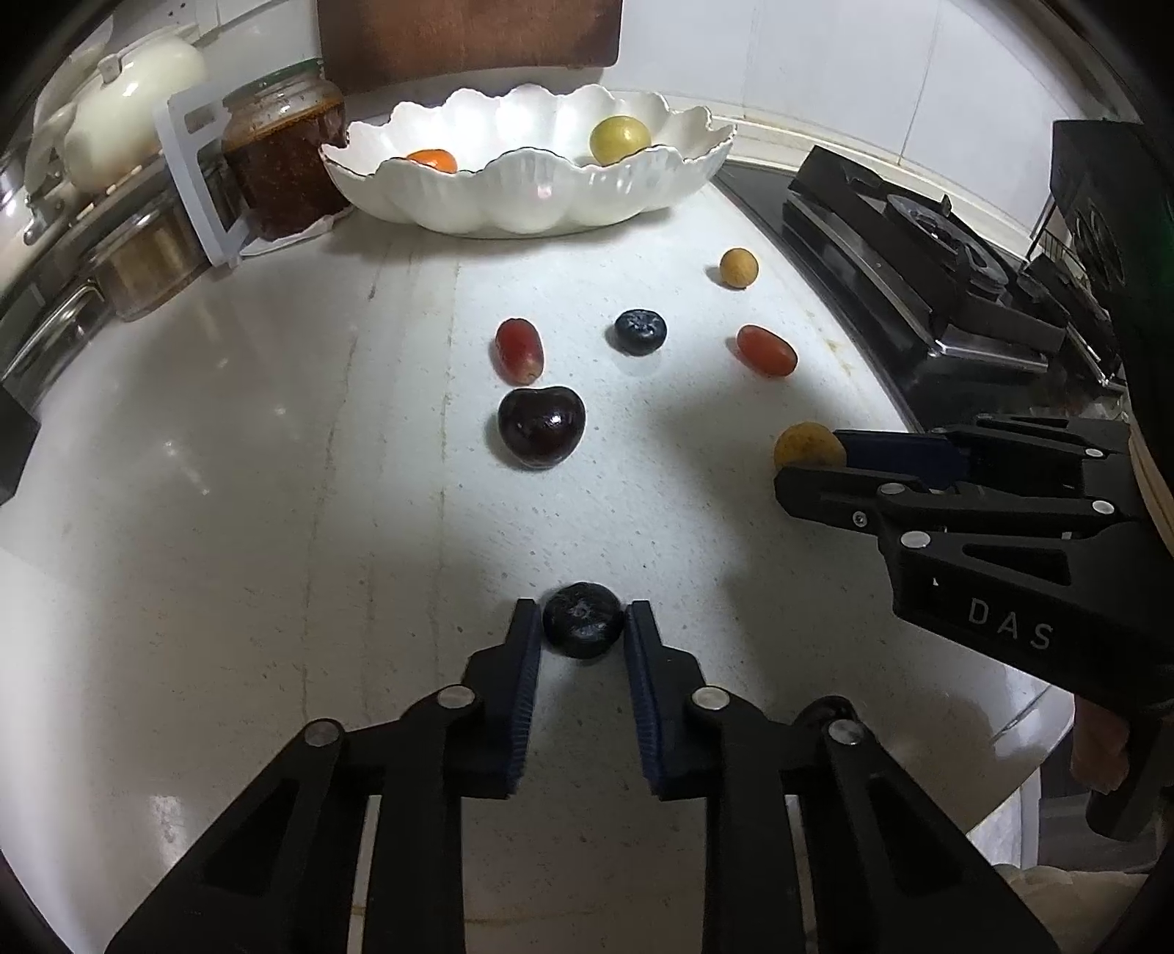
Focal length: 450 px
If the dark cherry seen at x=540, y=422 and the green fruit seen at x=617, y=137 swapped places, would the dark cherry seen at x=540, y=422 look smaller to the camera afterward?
Yes.
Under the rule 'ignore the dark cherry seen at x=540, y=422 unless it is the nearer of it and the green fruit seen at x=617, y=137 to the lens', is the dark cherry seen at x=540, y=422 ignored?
No.
